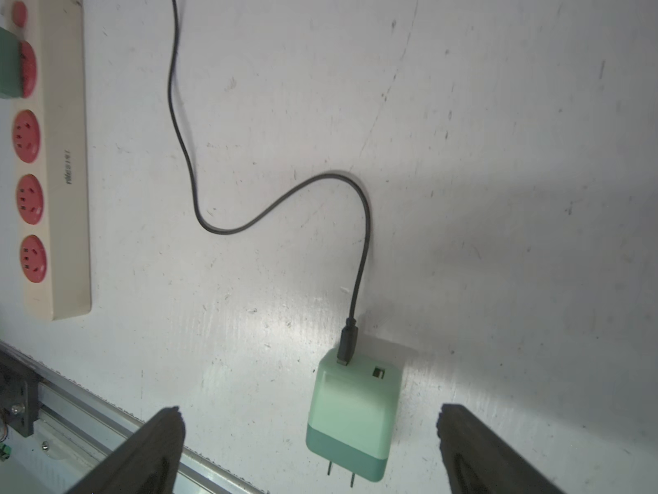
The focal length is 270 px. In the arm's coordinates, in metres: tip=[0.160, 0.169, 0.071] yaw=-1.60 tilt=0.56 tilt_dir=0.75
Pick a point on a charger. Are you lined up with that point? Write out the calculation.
Charger: at (351, 414)
Where the gripper would land: (334, 367)
Offset right in the image ≈ 0.009 m
Offset up in the image ≈ -0.018 m
Image right, in the arm's axes = (cos(yaw), sin(yaw)) = (cos(-1.60), sin(-1.60)) = (-0.029, -1.000)
Image up, in the arm's axes = (-sin(yaw), cos(yaw)) = (1.000, -0.029)
Move = offset right * image right + offset up * image up = 0.009 * (-0.029, -1.000) + (-0.018) * (1.000, -0.029) = (-0.018, -0.008) m
New position = tip + move = (0.160, 0.169) + (-0.018, -0.008) = (0.142, 0.161) m
Length of the move = sqrt((-0.018)^2 + (-0.008)^2) = 0.01970 m
Lined up (within 0.02 m)? 0.01970 < 0.02, so yes
